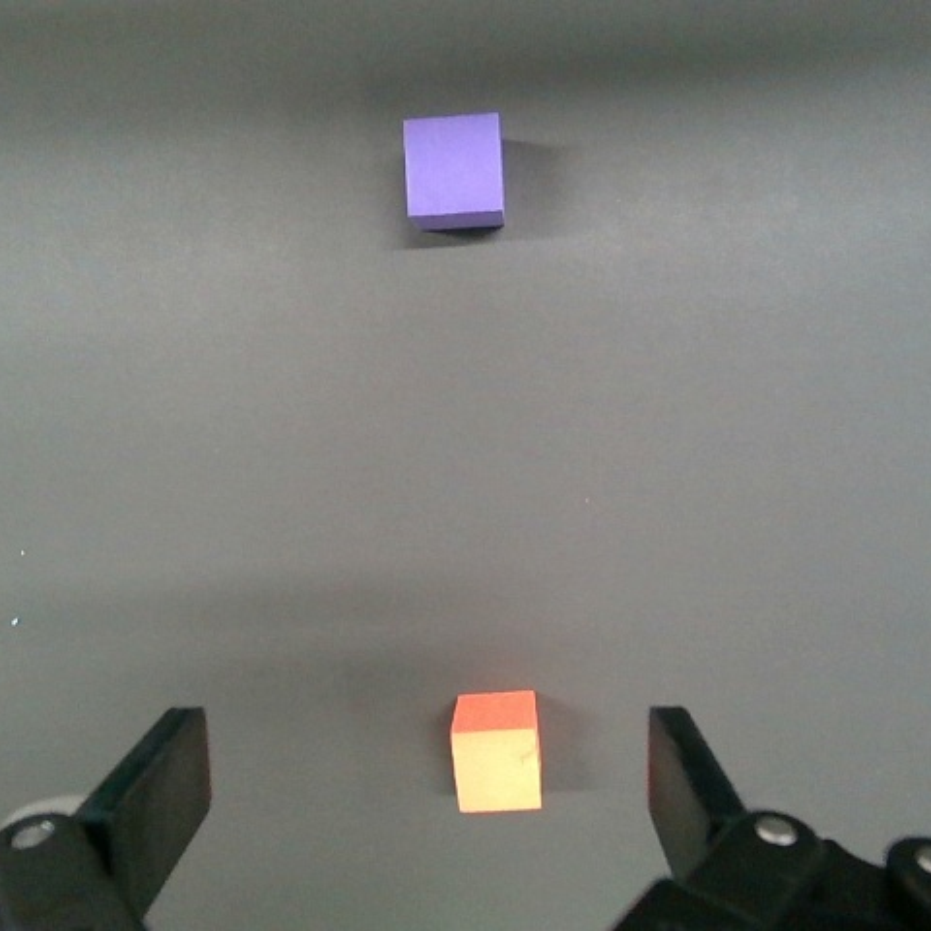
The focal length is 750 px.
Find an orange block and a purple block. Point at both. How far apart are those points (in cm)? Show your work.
Orange block: pixel (497, 749), depth: about 53.3 cm
Purple block: pixel (454, 169), depth: about 47.9 cm
Offset across the image: about 39.2 cm
Depth offset = 53.3 - 47.9 = 5.4 cm
Distance = sqrt(offset across the image^2 + depth offset^2) = sqrt(39.2^2 + 5.4^2) = 39.6 cm
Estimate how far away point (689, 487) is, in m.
0.55
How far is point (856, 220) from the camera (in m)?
0.52
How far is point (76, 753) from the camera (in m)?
0.63
